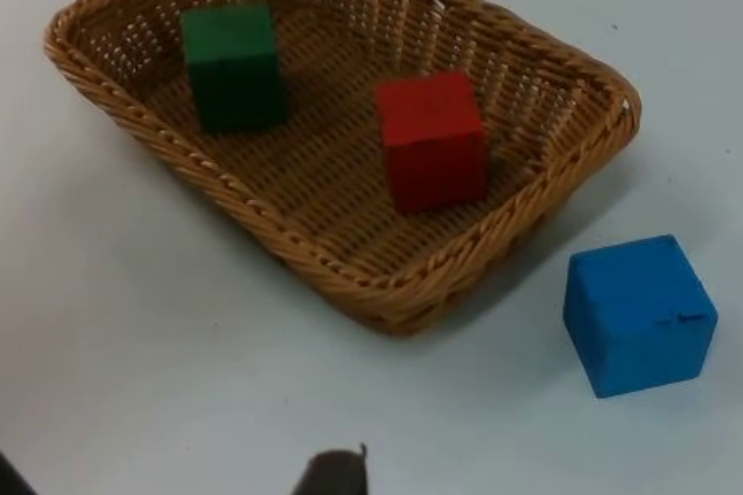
The blue cube at <642, 318> is approximately 6.8 centimeters in width.
In reality, the red cube at <434, 141> is 4.8 centimeters wide.
